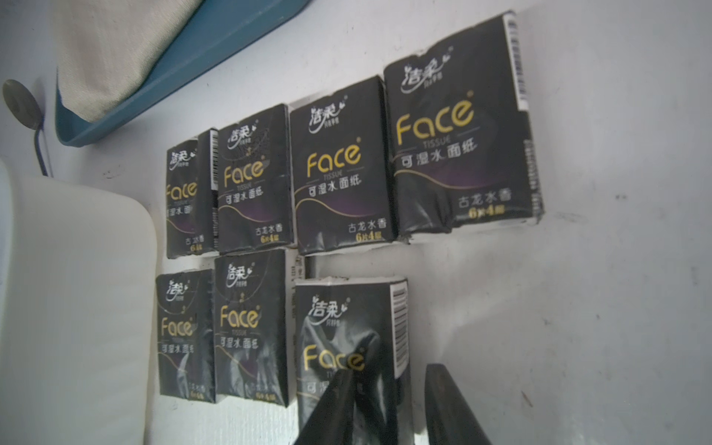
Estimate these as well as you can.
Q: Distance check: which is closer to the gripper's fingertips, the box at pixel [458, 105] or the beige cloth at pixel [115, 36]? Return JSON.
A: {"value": "box"}
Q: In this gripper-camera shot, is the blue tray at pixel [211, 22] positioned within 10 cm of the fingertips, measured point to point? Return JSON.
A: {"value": false}
